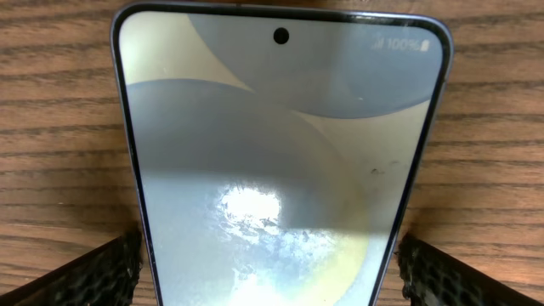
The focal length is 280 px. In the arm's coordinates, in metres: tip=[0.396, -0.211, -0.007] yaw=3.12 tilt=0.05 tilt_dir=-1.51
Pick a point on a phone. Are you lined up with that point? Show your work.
Phone: at (280, 97)
Going straight down, the gripper lands at: (270, 251)
Gap right in the image ≈ 0.003 m
Gap up in the image ≈ 0.055 m
Image right, in the arm's axes = (cos(yaw), sin(yaw)) = (cos(3.12), sin(3.12)) = (-1.000, 0.022)
Image up, in the arm's axes = (-sin(yaw), cos(yaw)) = (-0.022, -1.000)
Move = gap right × image right + gap up × image up = 0.003 × (-1.000, 0.022) + 0.055 × (-0.022, -1.000) = (-0.004, -0.055) m
Target = tip + move = (0.396, -0.211) + (-0.004, -0.055) = (0.392, -0.266) m
Length of the move = √((-0.004)² + (-0.055)²) = 0.055 m
Lined up (within 0.02 m)? 0.055 ≥ 0.02, so no
